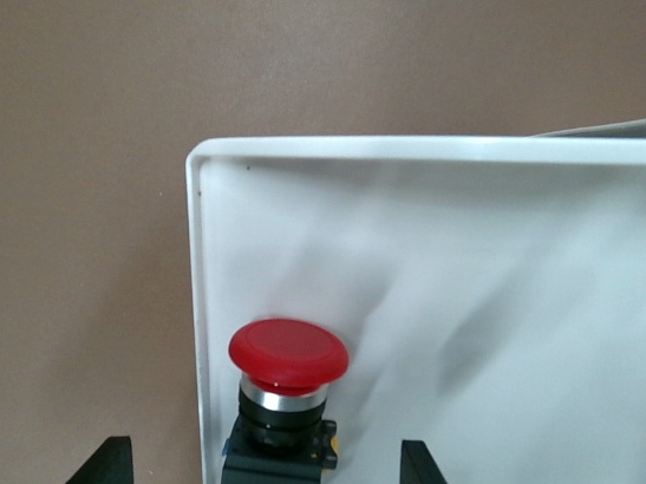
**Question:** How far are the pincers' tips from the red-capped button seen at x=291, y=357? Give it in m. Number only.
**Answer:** 0.036

